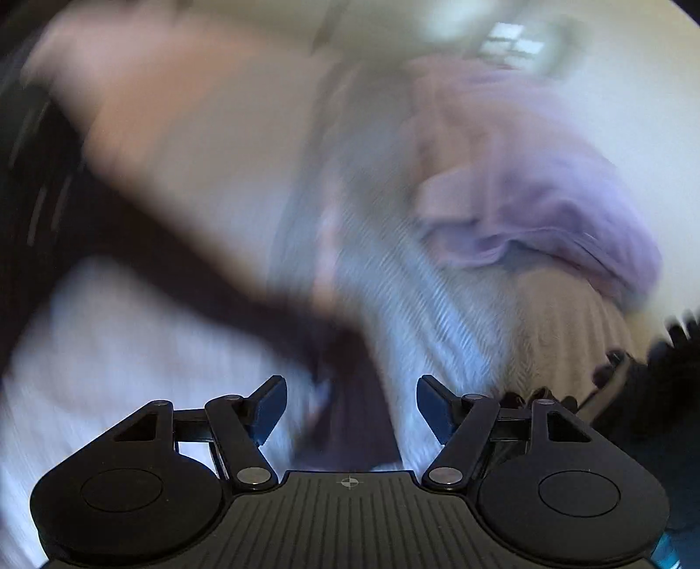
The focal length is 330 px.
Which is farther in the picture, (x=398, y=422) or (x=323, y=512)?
(x=398, y=422)

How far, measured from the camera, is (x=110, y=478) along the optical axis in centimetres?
4.5

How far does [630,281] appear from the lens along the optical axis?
389mm

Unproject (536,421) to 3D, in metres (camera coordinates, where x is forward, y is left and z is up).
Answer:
(0.074, -0.048, -0.031)

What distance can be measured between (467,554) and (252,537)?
0.03m

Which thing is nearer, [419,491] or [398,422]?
[419,491]

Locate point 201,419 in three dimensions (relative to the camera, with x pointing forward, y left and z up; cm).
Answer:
(8.1, 4.3, -3.2)

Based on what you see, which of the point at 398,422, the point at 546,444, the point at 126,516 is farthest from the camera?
the point at 398,422

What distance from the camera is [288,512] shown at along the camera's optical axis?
0.156ft

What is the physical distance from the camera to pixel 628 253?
0.37 m

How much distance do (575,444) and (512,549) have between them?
0.116 feet

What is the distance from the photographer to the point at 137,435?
6.9 cm

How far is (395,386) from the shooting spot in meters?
0.32

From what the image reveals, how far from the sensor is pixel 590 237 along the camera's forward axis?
0.37m

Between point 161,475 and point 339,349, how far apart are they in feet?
0.89

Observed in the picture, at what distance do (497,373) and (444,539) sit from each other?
368 mm

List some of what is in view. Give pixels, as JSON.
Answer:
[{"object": "dark garment", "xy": [184, 263]}]

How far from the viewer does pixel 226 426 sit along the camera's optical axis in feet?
0.25
